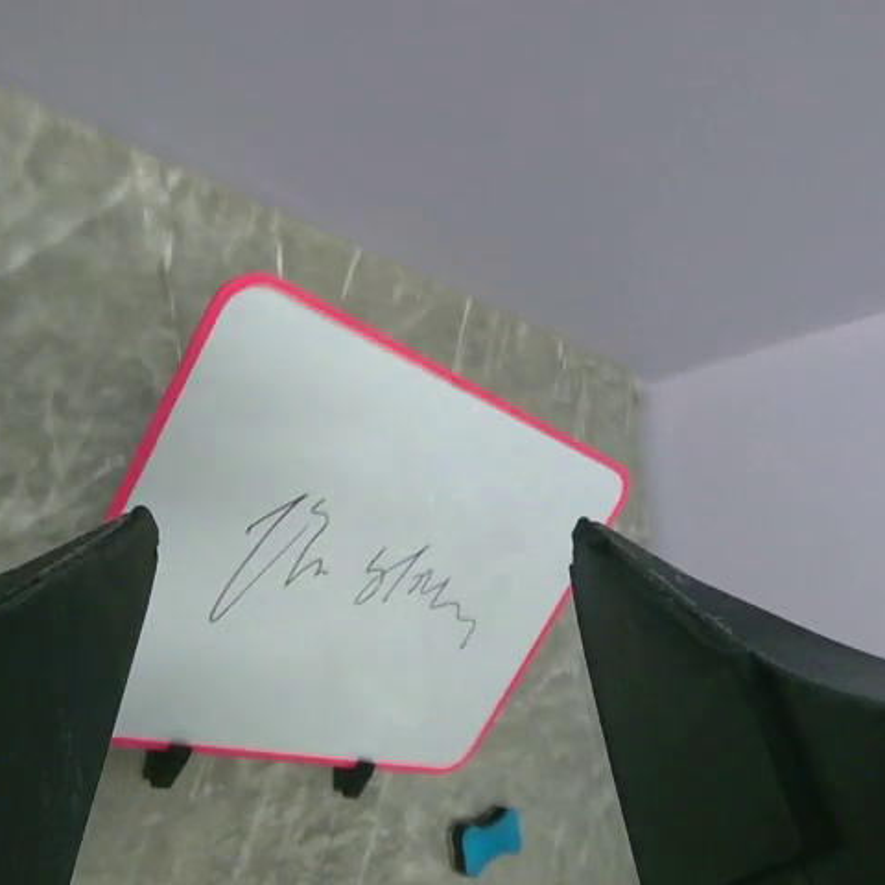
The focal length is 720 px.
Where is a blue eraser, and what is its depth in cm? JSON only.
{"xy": [485, 837], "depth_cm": 59.5}
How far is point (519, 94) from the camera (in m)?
0.494
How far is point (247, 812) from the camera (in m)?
0.486
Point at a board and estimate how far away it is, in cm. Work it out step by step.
Location: (365, 517)
Endpoints: (225, 753), (438, 365)
Size in pixels = sqrt((438 - 225)**2 + (753 - 365)**2) = 443 px
Real size ~ 27.6 cm
Depth = focal length * real size / size in pixels = 720 * 27.6 / 443 = 44.9 cm
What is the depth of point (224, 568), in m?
0.404
